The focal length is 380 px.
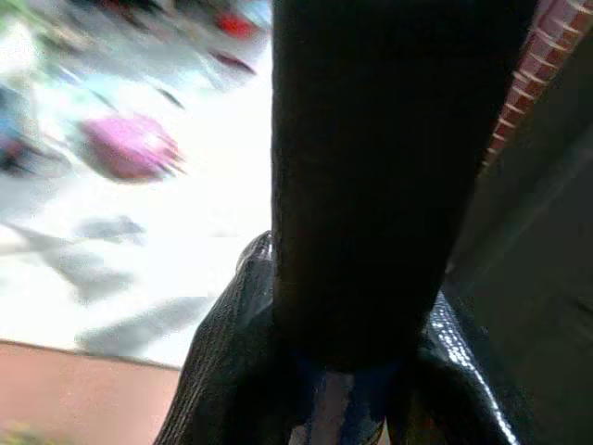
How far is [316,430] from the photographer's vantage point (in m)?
0.067

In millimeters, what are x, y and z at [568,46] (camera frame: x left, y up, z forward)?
(-321, 204, 441)

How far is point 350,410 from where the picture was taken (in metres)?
0.065

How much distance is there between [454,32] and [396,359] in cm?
5.2

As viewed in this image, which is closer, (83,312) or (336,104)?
(336,104)

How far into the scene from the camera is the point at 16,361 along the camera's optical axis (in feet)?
2.524

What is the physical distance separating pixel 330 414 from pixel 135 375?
87.9 centimetres

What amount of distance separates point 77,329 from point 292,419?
0.937 metres

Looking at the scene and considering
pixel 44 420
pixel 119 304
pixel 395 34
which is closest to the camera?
pixel 395 34

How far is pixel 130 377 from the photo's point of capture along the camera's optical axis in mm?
806

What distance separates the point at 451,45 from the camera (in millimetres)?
57

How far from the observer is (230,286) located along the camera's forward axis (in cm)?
6.8

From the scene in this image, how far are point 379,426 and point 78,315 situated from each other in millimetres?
957

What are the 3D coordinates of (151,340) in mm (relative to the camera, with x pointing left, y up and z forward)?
(334, -280, 869)

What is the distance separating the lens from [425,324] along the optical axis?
61 mm

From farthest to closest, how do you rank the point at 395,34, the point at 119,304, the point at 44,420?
the point at 119,304 → the point at 44,420 → the point at 395,34

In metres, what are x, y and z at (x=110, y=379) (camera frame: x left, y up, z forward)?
(0.392, -0.338, 0.794)

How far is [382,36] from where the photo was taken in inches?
2.21

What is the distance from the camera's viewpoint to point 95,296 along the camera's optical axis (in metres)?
0.903

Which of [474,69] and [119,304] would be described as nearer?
[474,69]

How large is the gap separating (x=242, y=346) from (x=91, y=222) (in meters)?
1.148
